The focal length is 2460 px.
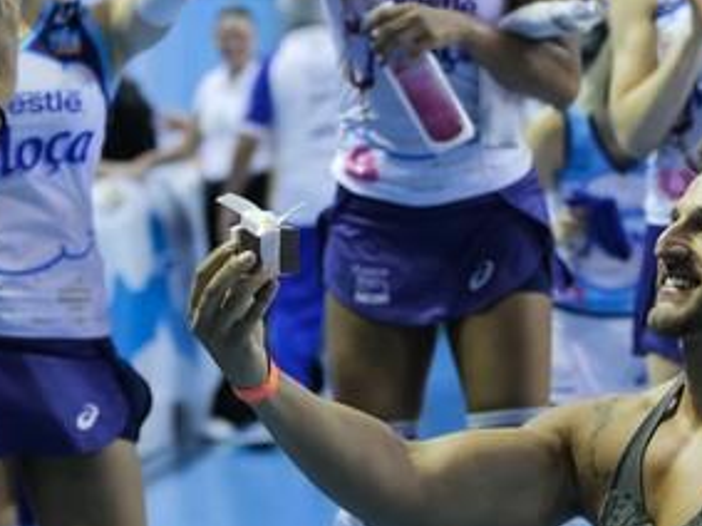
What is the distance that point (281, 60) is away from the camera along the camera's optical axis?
9.76 m

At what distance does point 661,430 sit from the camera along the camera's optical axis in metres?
2.97

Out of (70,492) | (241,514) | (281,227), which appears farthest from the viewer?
(241,514)

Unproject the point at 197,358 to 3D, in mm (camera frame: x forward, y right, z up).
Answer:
(10150, -634, -393)

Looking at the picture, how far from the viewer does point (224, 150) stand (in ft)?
35.6

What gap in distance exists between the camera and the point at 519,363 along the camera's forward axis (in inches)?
188

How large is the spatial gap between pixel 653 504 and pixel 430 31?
6.06 ft

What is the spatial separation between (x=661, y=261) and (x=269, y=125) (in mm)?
7073

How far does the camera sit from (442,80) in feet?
15.6

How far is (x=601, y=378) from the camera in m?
6.84

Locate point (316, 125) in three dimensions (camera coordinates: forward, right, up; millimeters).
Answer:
(9615, -136, 539)

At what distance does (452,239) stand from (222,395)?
5.29 m

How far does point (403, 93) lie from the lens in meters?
4.75

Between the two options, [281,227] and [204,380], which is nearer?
[281,227]

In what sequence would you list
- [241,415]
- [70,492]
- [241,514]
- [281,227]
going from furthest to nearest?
[241,415], [241,514], [70,492], [281,227]

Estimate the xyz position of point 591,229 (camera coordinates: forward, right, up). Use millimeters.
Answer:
(6837, 669, 93)

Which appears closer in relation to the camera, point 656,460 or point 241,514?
point 656,460

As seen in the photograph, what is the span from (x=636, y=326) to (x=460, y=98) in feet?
2.53

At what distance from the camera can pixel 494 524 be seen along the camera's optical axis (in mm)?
3021

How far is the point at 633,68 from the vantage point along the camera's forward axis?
515cm

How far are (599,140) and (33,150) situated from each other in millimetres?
2673

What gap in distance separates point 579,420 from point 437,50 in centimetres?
184
